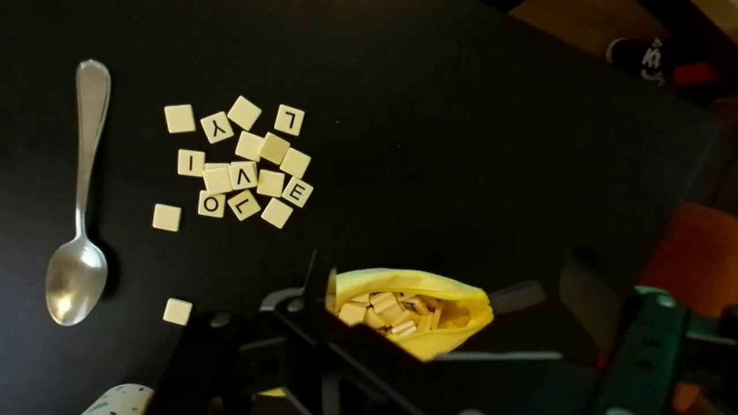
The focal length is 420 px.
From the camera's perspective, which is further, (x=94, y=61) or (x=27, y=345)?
(x=27, y=345)

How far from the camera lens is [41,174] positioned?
0.313 meters

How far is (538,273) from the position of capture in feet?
1.183

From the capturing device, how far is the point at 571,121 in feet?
1.100

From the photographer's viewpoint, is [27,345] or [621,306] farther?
[27,345]

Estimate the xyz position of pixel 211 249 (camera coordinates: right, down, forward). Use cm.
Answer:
(-12.6, 3.1, 33.5)

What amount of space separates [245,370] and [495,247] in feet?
0.918

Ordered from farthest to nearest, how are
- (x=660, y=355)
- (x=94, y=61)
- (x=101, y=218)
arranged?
(x=101, y=218) → (x=94, y=61) → (x=660, y=355)

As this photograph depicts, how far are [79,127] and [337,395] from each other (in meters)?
0.310

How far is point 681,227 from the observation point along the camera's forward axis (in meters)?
0.360

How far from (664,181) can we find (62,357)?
0.515 meters

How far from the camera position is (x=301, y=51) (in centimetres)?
30.9

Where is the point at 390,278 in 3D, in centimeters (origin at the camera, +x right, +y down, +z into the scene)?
(1.4, 4.8, 30.1)

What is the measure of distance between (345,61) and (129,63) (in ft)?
0.504

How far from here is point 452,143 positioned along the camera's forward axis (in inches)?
13.06

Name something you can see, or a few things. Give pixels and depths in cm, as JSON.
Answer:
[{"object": "bag", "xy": [409, 279], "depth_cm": 29.9}]

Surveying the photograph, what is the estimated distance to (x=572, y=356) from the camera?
378mm

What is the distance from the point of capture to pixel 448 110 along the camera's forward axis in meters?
0.326
